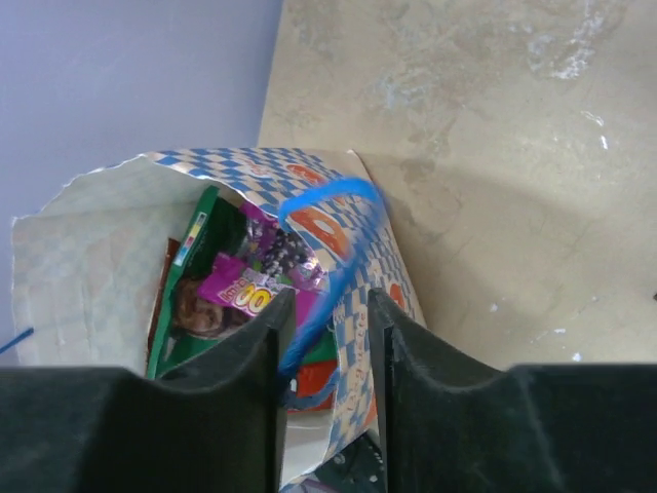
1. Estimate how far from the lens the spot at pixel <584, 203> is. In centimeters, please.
It's roughly 29 cm from the lens.
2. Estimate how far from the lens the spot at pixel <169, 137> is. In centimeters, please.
It's roughly 54 cm from the lens.
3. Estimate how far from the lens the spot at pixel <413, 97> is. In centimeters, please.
It's roughly 38 cm from the lens.
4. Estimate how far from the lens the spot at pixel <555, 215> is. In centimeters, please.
It's roughly 30 cm from the lens.
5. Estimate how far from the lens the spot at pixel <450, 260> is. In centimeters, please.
It's roughly 37 cm from the lens.
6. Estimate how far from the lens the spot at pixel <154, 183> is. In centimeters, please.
It's roughly 32 cm from the lens.
